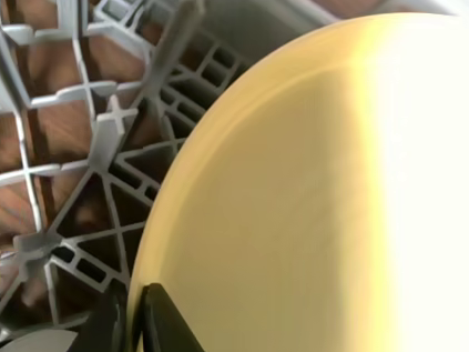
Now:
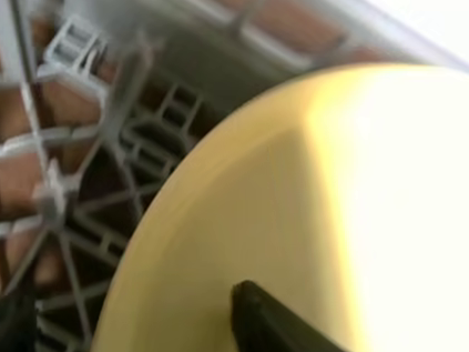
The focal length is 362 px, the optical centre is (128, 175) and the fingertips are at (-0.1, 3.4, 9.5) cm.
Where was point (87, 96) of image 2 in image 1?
[133, 52]
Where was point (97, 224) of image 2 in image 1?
[136, 170]
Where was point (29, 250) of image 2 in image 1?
[74, 190]
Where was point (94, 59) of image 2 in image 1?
[141, 16]
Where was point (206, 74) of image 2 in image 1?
[247, 34]
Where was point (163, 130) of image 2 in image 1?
[202, 87]
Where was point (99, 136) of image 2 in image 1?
[142, 90]
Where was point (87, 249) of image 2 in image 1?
[127, 190]
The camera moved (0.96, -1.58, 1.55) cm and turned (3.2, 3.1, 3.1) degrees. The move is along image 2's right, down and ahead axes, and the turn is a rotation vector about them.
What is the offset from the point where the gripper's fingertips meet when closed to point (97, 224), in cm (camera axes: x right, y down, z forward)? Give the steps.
Match in image 1: (136, 170)
Lens distortion: small
Without the rotation = (136, 170) rotated by (-3.2, -3.1, -3.1) degrees = (117, 190)
Shift in y = 190 − 224 = -34 px
Pixels from centre = 190 − 175 = 15 px
Depth = (focal length × move down − pixels from centre × move ahead) ÷ shift = (362 × (-1.58) − 15 × 1.55) ÷ (-34) = (-571.96 − 23.25) ÷ (-34) = -595.21 ÷ (-34) = 17.5 cm
Right of the camera = (x − centre x) × depth ÷ focal length = (97 − 128) × 17.5 ÷ 362 = -1.5 cm
Down from the camera = (y − centre y) × depth ÷ focal length = (224 − 175) × 17.5 ÷ 362 = 2.4 cm
Offset = (right, down, depth) − fingertips = (-1.5, 2.4, 17.5) − (-0.1, 3.4, 9.5) = (-1.4, -1.0, 8.0) cm
Would closing now pinch that exact spot? no
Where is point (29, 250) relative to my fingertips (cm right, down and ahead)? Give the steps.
Match in image 1: (74, 190)
Lens distortion: small
Without the rotation = (74, 190) rotated by (-3.2, -3.1, -3.1) degrees = (55, 214)
Shift in y = 214 − 250 = -36 px
Pixels from centre = 214 − 175 = 39 px
Depth = (focal length × move down − pixels from centre × move ahead) ÷ shift = (362 × (-1.58) − 39 × 1.55) ÷ (-36) = (-571.96 − 60.45) ÷ (-36) = -632.41 ÷ (-36) = 17.6 cm
Right of the camera = (x − centre x) × depth ÷ focal length = (29 − 128) × 17.6 ÷ 362 = -4.8 cm
Down from the camera = (y − centre y) × depth ÷ focal length = (250 − 175) × 17.6 ÷ 362 = 3.6 cm
Offset = (right, down, depth) − fingertips = (-4.8, 3.6, 17.6) − (-0.1, 3.4, 9.5) = (-4.7, 0.2, 8.1) cm
Would closing now pinch that exact spot? no
